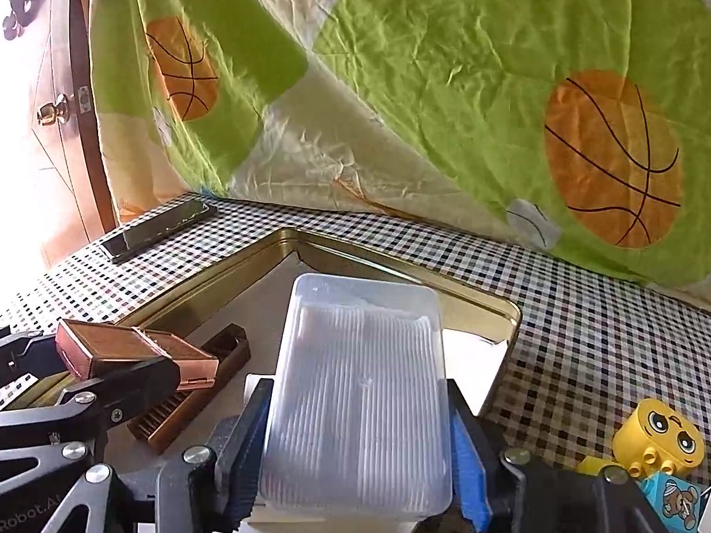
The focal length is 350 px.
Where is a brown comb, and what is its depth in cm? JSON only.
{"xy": [167, 419], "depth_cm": 16.2}
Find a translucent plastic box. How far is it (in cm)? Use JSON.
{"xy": [358, 421], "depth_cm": 9.3}
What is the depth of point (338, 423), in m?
0.093
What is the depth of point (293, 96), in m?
0.351
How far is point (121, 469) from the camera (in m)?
0.146
